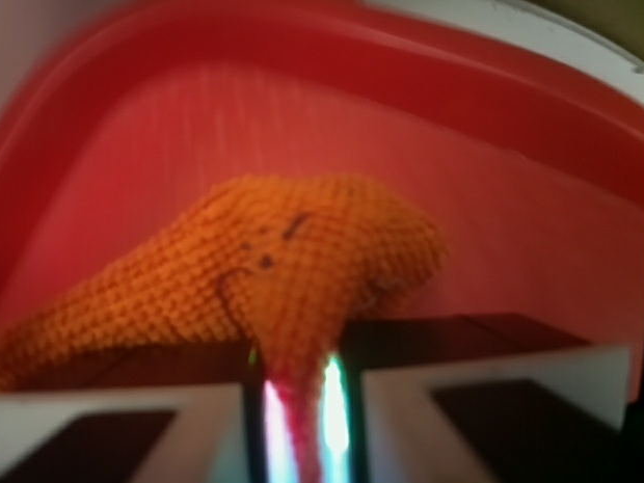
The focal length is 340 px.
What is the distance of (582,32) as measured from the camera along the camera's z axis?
98 millimetres

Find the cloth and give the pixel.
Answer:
(289, 262)

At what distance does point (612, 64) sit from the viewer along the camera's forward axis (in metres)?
0.097

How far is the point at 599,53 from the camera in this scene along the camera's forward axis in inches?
3.82

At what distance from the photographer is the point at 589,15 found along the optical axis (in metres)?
0.097

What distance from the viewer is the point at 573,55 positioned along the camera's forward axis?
0.098 meters

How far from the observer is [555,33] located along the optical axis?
99 mm
